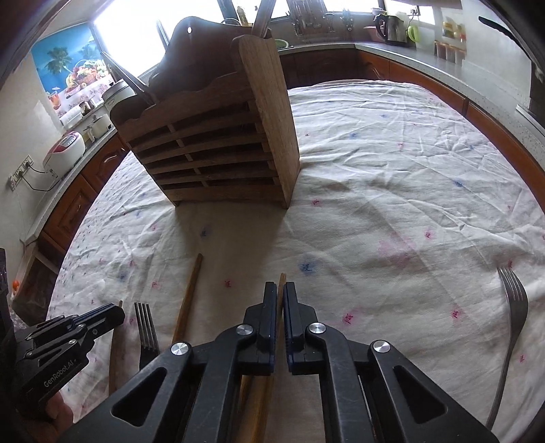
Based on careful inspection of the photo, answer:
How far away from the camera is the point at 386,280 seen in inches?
4.73

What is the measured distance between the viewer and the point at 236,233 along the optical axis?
17.3 cm

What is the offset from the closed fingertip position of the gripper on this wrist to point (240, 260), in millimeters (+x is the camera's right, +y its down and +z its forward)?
(-29, -16, 27)

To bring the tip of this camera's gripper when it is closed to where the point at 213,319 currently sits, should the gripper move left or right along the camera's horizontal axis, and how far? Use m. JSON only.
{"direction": "left", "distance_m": 0.045}

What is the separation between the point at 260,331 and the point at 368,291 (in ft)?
0.25

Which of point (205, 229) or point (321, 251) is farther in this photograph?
point (205, 229)

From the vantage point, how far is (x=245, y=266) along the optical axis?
15.3cm

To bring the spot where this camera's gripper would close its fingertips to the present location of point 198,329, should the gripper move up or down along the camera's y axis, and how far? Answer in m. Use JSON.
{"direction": "down", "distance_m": 0.031}

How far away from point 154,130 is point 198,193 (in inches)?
3.05

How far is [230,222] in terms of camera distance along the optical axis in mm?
183

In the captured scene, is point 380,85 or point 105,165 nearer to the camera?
point 380,85

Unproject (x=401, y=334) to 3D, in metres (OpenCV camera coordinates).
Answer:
(0.074, 0.059, 0.098)

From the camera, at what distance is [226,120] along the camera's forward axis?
0.12 metres

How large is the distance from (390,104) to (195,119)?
30.8 cm

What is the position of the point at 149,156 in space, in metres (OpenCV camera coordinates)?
(-0.120, -0.073, 0.162)

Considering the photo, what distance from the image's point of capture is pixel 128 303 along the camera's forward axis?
0.513ft

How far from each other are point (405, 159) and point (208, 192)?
20.2cm

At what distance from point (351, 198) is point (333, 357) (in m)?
0.13

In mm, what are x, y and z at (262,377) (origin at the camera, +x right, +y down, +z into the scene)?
(-9, 85, 103)

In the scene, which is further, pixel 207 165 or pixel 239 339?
pixel 207 165

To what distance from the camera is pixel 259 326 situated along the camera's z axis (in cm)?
8.3

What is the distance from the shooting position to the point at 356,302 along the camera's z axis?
118 mm

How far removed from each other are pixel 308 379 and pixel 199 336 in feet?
0.26

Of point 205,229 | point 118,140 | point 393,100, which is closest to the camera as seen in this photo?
point 205,229

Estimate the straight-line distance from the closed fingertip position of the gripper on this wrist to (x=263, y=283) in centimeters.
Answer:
1.6

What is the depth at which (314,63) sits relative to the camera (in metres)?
0.87

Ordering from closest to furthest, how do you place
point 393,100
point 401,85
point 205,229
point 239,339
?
point 239,339 → point 205,229 → point 393,100 → point 401,85
